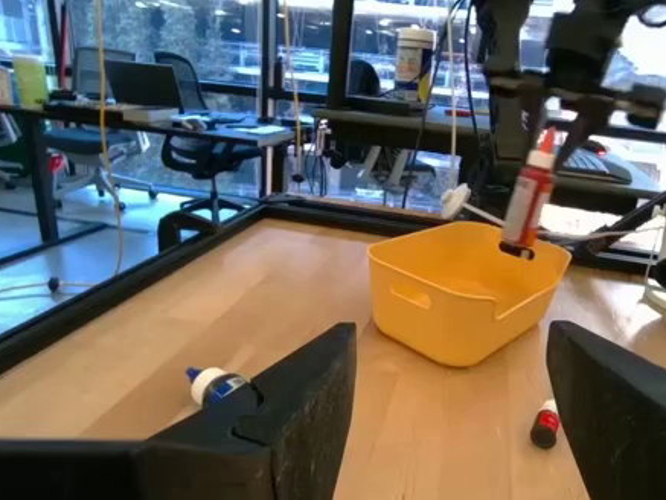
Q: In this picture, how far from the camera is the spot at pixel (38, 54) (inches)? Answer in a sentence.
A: In camera coordinates, the spot at pixel (38, 54) has a depth of 150.7 inches.
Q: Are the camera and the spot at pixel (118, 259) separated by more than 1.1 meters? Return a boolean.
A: True
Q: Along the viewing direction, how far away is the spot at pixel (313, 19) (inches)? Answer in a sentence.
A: Seen from the camera, the spot at pixel (313, 19) lies at a depth of 127.7 inches.
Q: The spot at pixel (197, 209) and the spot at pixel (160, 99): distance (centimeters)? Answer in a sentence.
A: In the real scene, the spot at pixel (197, 209) and the spot at pixel (160, 99) are separated by 98.4 centimeters, point to point.
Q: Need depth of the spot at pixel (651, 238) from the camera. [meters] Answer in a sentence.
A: Measured from the camera, the spot at pixel (651, 238) is 0.695 meters away.
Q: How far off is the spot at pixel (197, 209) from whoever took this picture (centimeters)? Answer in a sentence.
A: The z-distance from the camera to the spot at pixel (197, 209) is 321.0 centimeters.
